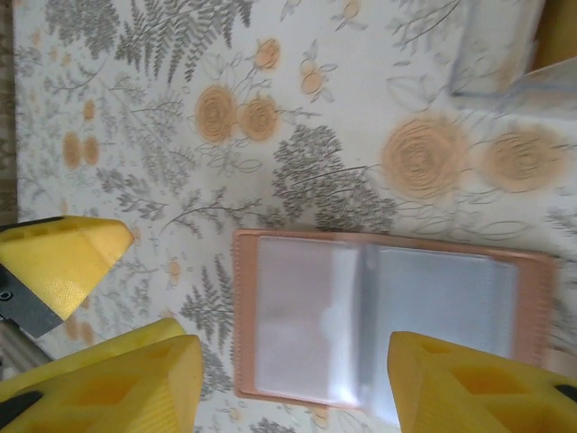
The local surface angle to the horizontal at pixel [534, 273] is 1°.
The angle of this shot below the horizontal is 55°.
